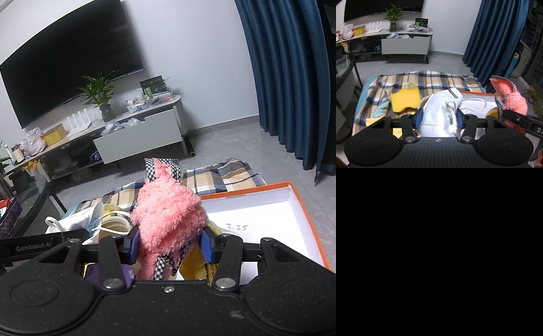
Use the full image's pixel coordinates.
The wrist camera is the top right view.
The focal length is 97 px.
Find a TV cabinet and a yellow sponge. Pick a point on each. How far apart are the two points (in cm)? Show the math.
TV cabinet: pixel (405, 44), depth ≈ 94.7 cm
Yellow sponge: pixel (405, 100), depth ≈ 27.2 cm
Difference across the image ≈ 59.3 cm
Depth difference = 94.7 - 27.2 = 67.5 cm
Total distance = √(difference across the image² + depth difference²) = √(59.3² + 67.5²) = 89.8 cm
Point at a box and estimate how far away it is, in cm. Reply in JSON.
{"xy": [478, 102], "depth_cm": 37.9}
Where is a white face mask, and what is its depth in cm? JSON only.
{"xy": [439, 109], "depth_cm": 11.9}
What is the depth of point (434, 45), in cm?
148.8
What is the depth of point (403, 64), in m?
1.167
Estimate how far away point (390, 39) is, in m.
0.854
